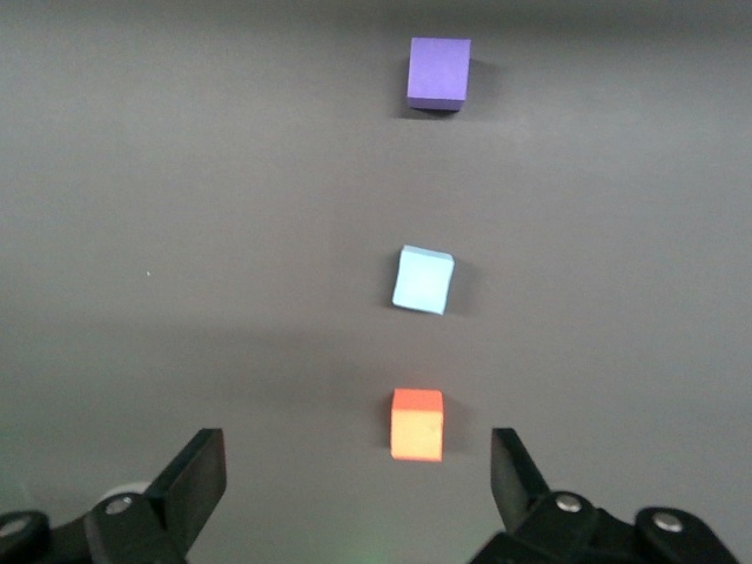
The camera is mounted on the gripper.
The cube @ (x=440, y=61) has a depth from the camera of 19 in.
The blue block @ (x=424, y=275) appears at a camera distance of 21 in.
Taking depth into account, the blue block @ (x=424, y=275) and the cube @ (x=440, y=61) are 9 in apart.
